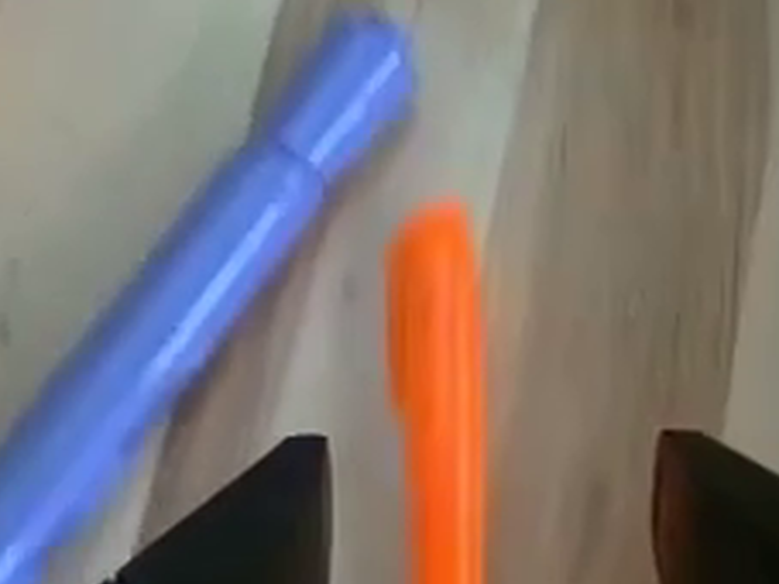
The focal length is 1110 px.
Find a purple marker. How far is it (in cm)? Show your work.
Position in the image: (46, 479)
Edge pixels: (104, 312), (191, 379)
Size in the image = sqrt((191 - 104)^2 + (379 - 312)^2) = 110 px
Actual size ≈ 1.7 cm
Depth = focal length * actual size / size in the image = 1110 * 1.7 / 110 = 17.2 cm
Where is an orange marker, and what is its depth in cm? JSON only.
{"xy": [434, 321], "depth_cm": 17.6}
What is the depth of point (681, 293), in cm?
18.6
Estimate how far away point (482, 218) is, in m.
0.19
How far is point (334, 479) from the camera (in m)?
0.18
